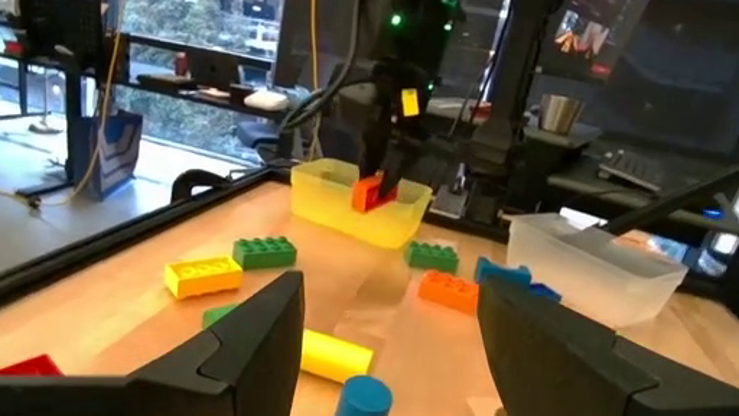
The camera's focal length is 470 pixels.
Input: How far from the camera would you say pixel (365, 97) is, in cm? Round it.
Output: Looks like 44 centimeters.
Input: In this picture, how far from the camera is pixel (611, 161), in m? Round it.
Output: It's 1.12 meters away.
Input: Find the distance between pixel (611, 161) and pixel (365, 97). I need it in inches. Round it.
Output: Estimated: 35 inches.
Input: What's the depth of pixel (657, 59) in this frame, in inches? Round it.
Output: 111 inches or so.
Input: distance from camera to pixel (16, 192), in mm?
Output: Estimated at 2491 millimeters.
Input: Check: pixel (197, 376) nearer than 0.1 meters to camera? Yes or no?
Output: yes
